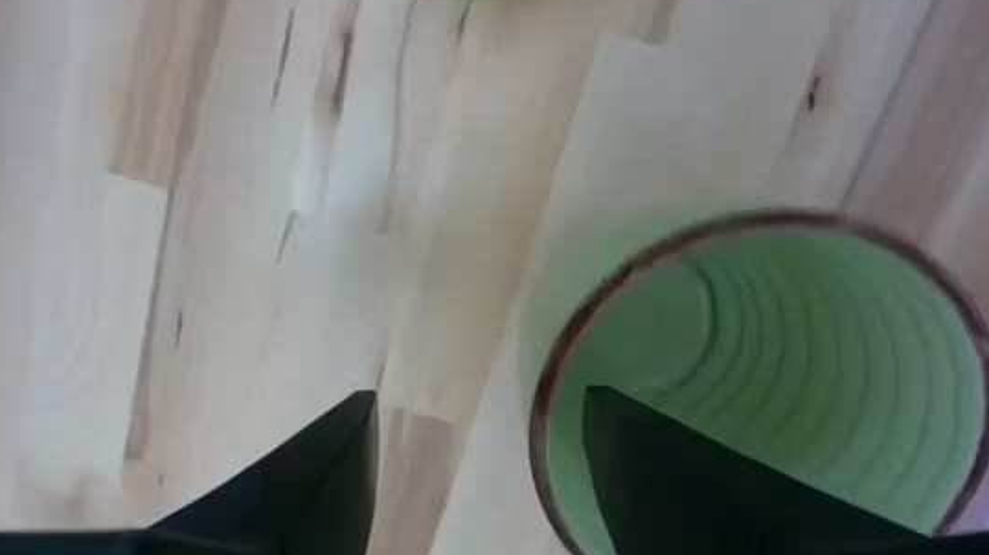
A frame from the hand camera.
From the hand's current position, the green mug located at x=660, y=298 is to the right.
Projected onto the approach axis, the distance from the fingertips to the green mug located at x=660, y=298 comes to 9.3 centimeters.
